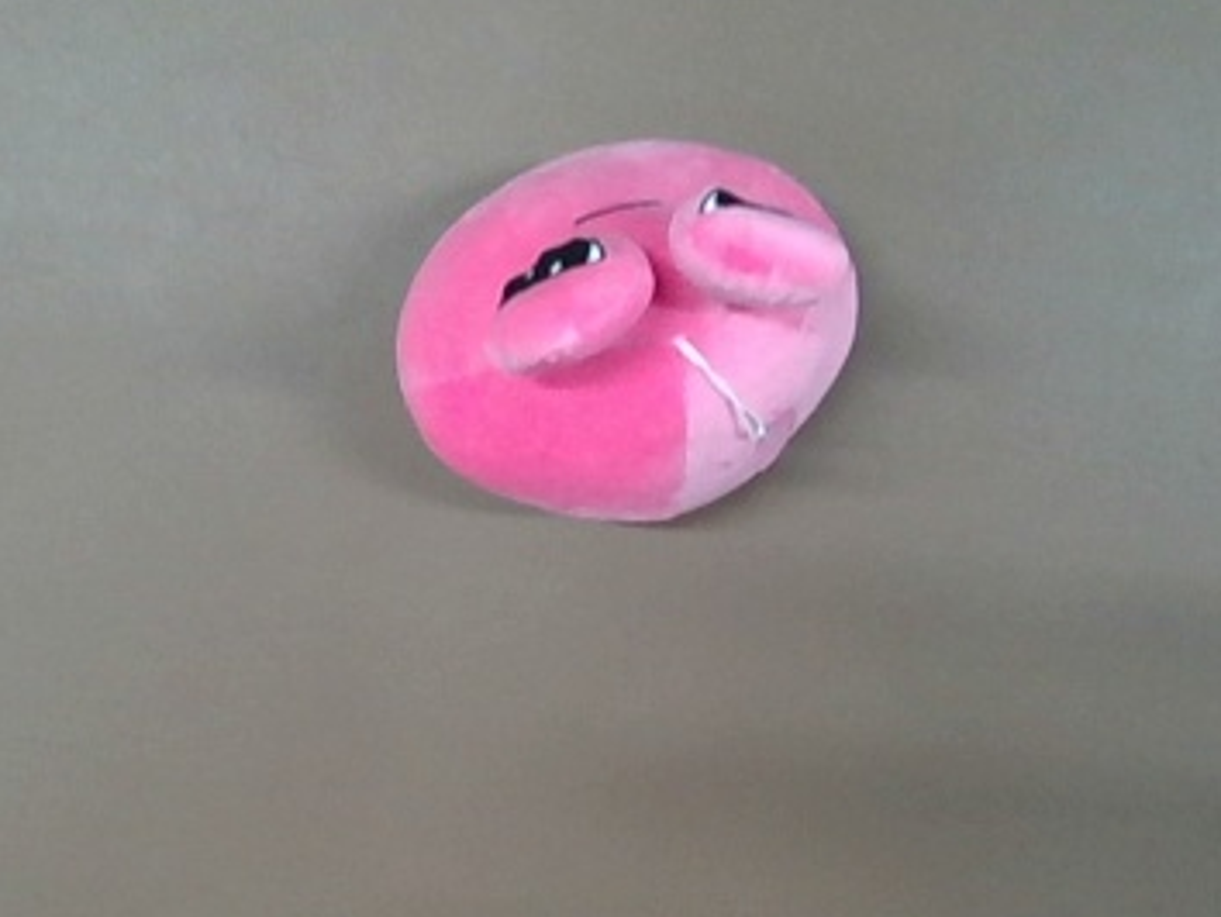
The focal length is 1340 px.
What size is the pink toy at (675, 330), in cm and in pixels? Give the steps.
Actual span ≈ 18.1 cm
Opposite edges: (401, 330), (853, 330)
Span in pixels = 853 − 401 = 452 px
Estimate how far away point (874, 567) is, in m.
0.63
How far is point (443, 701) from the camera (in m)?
0.65
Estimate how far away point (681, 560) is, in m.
0.63
